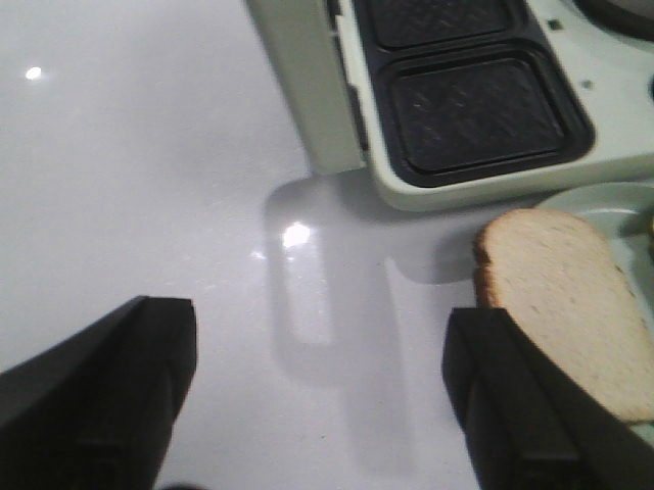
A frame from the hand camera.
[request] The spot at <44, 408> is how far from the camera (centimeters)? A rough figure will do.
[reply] 7 cm or so.
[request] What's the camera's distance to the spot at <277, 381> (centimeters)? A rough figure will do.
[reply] About 33 cm from the camera.
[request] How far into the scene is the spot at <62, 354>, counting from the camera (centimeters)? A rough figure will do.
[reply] Estimated at 8 cm.
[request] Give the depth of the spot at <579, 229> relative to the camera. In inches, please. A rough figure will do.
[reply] Its depth is about 13 in.
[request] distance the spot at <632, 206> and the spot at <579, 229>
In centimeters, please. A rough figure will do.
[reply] roughly 6 cm
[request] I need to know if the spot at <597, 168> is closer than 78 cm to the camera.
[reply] yes
